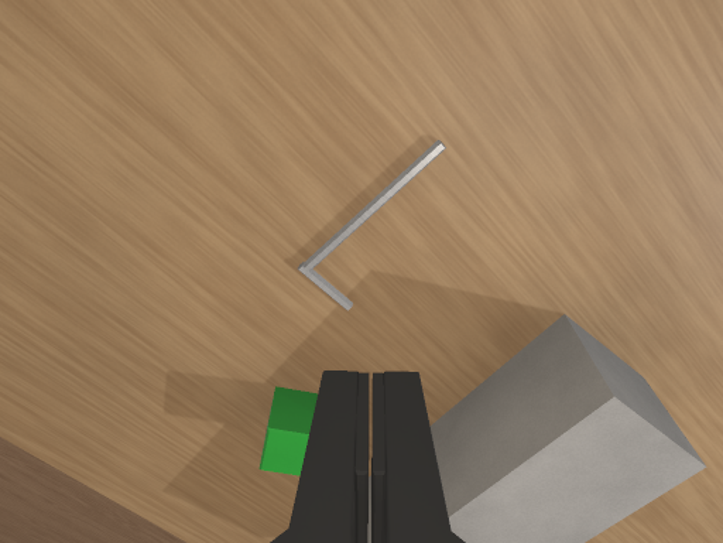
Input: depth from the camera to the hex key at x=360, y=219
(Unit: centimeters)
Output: 18.3
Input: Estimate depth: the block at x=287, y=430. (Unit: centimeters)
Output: 20.4
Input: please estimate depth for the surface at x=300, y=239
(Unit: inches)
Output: 7.5
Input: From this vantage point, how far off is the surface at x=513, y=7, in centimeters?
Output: 15.5
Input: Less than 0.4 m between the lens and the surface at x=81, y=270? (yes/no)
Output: yes
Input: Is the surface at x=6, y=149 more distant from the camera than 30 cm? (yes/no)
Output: no
